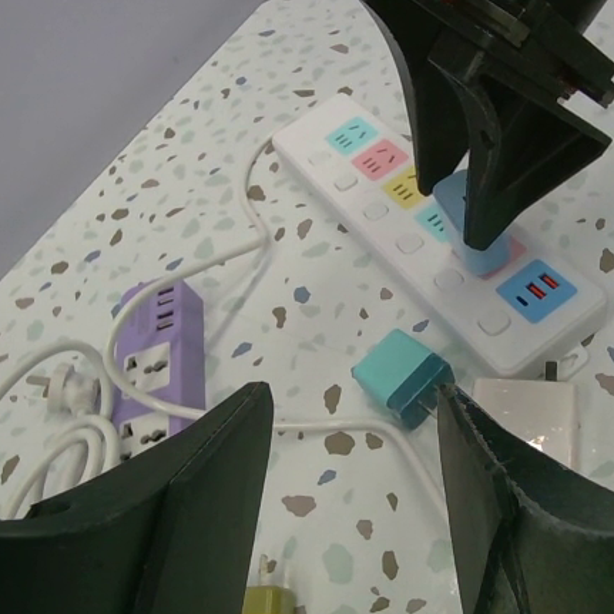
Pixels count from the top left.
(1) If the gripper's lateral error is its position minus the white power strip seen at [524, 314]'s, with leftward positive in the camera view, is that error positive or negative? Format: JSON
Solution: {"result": "positive"}
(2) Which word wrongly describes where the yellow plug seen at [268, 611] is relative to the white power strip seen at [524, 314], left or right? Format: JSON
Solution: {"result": "right"}
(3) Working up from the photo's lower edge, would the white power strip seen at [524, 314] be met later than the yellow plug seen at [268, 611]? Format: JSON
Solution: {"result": "yes"}
